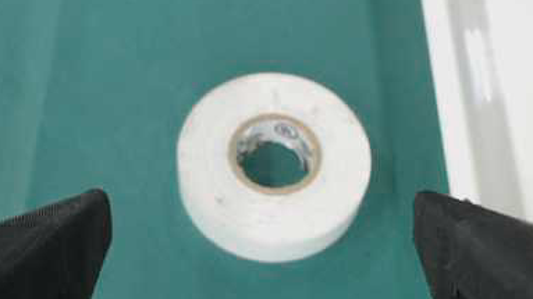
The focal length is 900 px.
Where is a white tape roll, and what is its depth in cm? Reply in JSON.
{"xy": [288, 223], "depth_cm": 33.3}
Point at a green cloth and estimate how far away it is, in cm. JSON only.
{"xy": [35, 38], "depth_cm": 38.0}
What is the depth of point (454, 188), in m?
0.318
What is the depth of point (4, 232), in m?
0.124
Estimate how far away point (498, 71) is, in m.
0.390
